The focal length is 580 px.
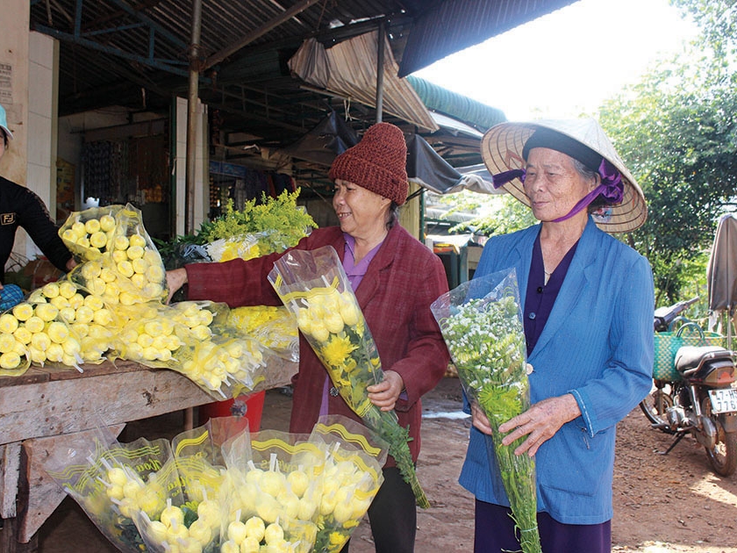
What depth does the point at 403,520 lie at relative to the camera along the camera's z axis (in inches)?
73.8

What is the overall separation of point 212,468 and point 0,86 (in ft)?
13.7

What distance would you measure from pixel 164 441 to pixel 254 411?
170 cm

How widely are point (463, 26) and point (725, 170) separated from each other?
30.1 ft

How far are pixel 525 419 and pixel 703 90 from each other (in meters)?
12.2

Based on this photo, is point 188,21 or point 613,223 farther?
point 188,21

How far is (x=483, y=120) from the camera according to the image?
29.5 feet

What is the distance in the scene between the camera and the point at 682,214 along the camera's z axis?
11762 millimetres

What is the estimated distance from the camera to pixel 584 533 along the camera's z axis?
1.60m

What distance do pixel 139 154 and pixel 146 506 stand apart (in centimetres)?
716

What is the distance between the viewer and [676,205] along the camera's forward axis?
11.7 meters

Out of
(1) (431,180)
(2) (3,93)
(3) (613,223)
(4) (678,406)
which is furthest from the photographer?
(1) (431,180)

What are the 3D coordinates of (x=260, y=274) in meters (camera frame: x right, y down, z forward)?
(-0.39, -0.01, 2.07)

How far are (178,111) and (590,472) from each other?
686 cm

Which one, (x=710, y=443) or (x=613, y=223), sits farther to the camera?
(x=710, y=443)

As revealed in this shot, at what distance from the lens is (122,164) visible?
7.72m

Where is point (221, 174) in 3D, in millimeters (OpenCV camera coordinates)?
(-2176, -1512, 8581)

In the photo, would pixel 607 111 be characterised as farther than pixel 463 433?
Yes

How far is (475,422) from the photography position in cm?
162

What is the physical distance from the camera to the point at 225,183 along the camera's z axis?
29.3 ft

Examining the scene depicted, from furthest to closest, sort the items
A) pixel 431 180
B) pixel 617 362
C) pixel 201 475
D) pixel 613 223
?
pixel 431 180
pixel 613 223
pixel 617 362
pixel 201 475

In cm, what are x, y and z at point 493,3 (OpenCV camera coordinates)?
(89, -195, 418)

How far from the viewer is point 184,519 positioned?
1.24m
